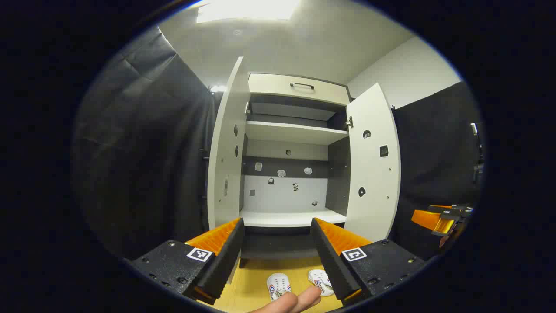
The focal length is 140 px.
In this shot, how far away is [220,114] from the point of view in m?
0.259

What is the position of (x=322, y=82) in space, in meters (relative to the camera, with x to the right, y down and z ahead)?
(0.231, -0.456, 0.597)

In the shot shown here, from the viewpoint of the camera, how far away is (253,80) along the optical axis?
572 mm

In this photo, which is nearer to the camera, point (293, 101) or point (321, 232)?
point (321, 232)

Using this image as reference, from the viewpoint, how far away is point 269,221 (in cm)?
50.5

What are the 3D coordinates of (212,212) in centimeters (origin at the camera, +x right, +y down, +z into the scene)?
(-12.5, 11.5, 22.5)

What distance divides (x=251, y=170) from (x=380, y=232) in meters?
0.686

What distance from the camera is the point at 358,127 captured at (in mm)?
487

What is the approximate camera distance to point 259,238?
25.08 inches

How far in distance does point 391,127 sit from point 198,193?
1149mm

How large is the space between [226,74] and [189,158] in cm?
88.8

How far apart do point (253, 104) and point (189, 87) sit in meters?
0.525

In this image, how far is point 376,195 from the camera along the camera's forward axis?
35.3 centimetres

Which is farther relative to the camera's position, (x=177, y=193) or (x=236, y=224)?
(x=177, y=193)

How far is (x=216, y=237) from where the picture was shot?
0.096 metres

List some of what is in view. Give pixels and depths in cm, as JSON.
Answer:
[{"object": "drawer", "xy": [299, 87], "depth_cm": 58.2}, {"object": "shoe cabinet", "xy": [286, 217], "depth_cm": 57.2}]

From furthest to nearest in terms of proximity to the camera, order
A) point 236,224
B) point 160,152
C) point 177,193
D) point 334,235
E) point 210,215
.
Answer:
point 177,193
point 160,152
point 210,215
point 236,224
point 334,235

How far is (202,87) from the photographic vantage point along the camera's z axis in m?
0.835
